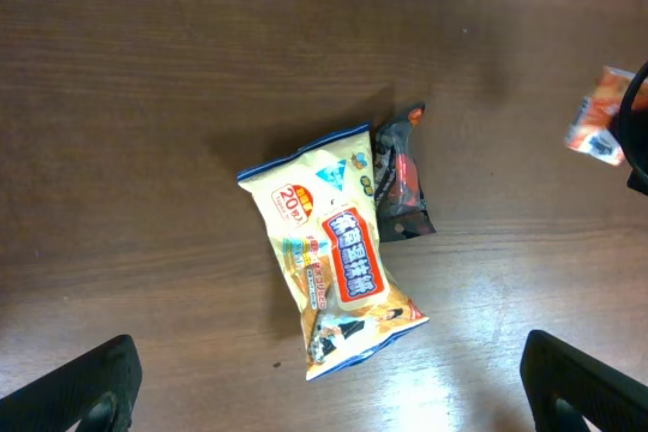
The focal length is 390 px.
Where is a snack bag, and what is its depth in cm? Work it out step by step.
Position in the image: (310, 187)
Edges: (301, 148), (372, 352)
Size in pixels = sqrt((372 - 301)**2 + (352 - 148)**2) = 216 px
True size ~ 20.7 cm
Distance = focal length * true size / size in pixels = 390 * 20.7 / 216 = 37.4 cm
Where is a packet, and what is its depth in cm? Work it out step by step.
Position in the image: (406, 223)
Edges: (396, 116), (407, 238)
Size in pixels = sqrt((407 - 396)**2 + (238 - 116)**2) = 122 px
True size ~ 12.4 cm
Distance = focal length * true size / size in pixels = 390 * 12.4 / 122 = 39.6 cm
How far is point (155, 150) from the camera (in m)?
0.348
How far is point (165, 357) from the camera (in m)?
0.373
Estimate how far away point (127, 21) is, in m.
0.330
